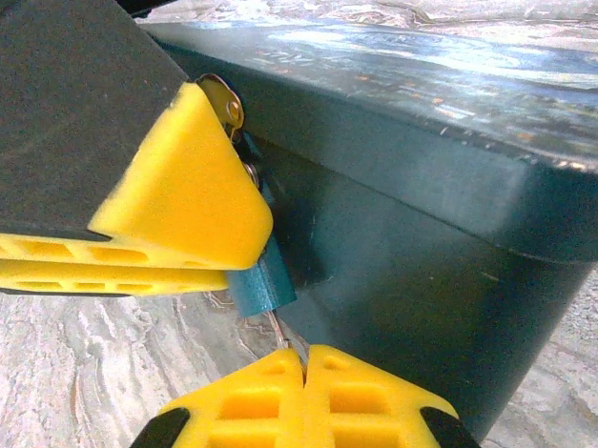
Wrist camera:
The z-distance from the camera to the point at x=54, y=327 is 194 mm.
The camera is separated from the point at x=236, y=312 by 175 mm.
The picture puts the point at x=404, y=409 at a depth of 63 mm.
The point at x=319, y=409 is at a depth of 64 mm.
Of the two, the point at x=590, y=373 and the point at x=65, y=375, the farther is the point at x=65, y=375.
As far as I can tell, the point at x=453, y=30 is 307 mm from the camera.
